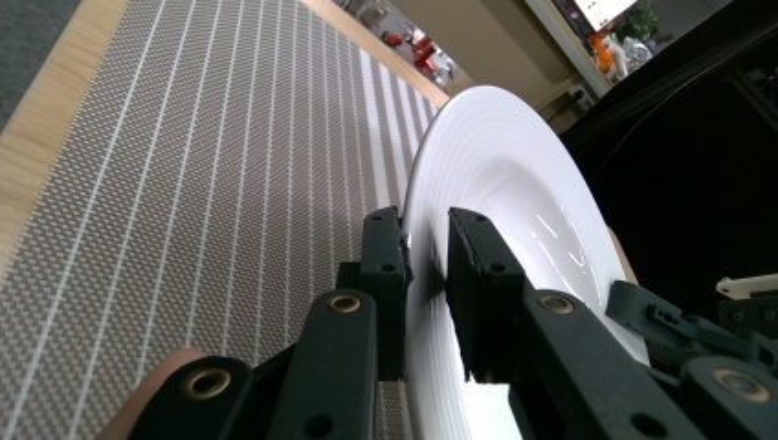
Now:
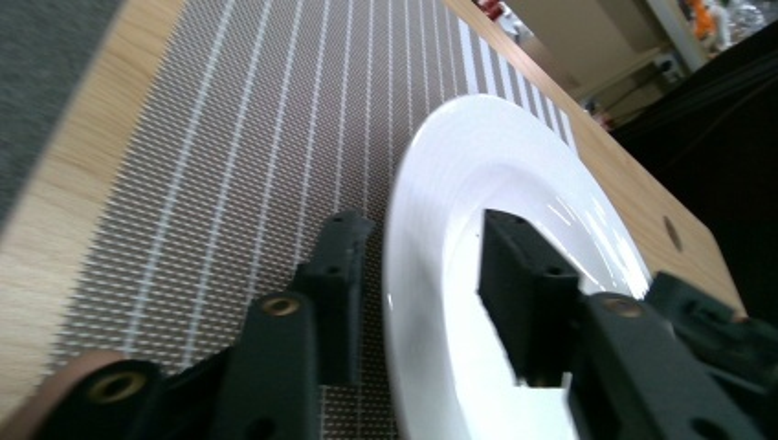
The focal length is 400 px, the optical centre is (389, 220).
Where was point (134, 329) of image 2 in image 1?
[77, 251]
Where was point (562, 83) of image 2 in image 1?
hidden
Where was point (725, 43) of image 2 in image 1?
[624, 74]
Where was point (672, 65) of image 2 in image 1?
[583, 94]
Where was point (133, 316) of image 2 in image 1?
[76, 243]
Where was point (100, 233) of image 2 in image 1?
[49, 187]
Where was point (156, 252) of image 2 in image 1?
[94, 202]
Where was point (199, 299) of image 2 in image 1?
[127, 237]
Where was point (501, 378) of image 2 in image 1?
hidden
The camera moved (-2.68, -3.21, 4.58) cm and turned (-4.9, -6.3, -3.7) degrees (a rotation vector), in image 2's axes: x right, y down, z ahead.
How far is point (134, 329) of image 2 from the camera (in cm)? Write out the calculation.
In image 1: (77, 251)
Lens distortion: small
With the camera's turn undone = (77, 251) rotated by (4.9, 6.3, 3.7) degrees = (142, 198)
Parallax in y = 198 - 329 = -131 px
Pixels from centre = 198 - 220 = -22 px
Depth = (focal length * move down - pixels from centre * move ahead) / parallax = (400 * (-3.21) - (-22) * 4.58) / (-131) = (-1284 - (-100.76)) / (-131) = -1183.24 / (-131) = 9.0 cm
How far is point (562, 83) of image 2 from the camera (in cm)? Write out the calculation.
In image 1: hidden, so can't triangulate
Depth by eye: about 185.2 cm
